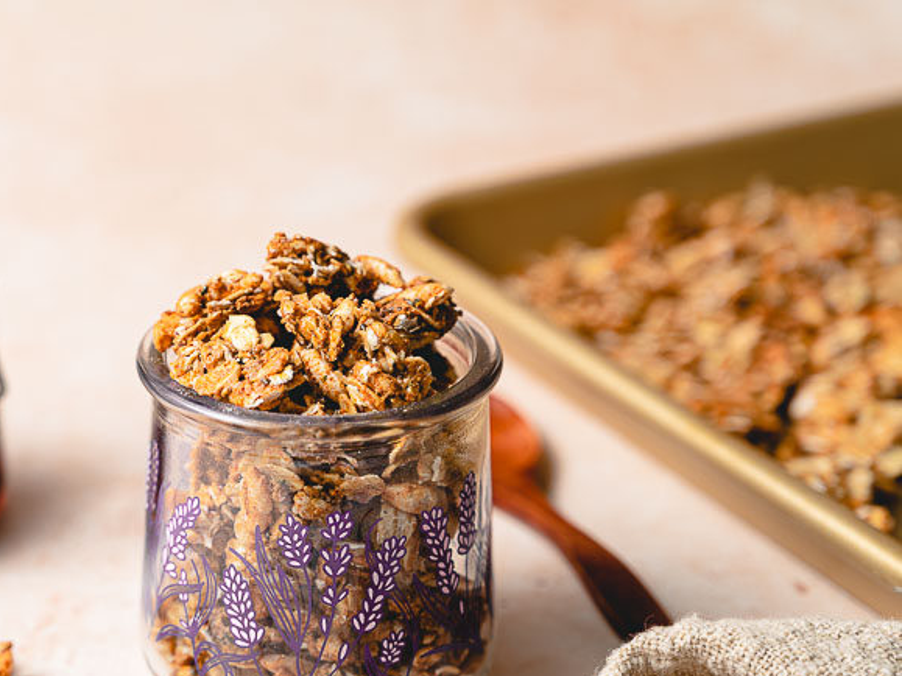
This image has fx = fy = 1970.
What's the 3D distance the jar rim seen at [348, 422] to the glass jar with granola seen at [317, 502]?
1.8 cm
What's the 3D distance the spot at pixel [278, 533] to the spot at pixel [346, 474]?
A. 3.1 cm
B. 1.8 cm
B
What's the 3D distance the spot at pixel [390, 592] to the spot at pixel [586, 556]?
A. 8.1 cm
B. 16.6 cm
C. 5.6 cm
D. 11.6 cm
A
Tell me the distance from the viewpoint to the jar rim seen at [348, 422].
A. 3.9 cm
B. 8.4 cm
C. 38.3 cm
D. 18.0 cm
C
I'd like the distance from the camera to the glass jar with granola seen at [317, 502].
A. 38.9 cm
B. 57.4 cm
A
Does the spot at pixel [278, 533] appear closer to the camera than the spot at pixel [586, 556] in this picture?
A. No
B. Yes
B
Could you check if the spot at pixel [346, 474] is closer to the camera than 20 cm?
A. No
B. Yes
A
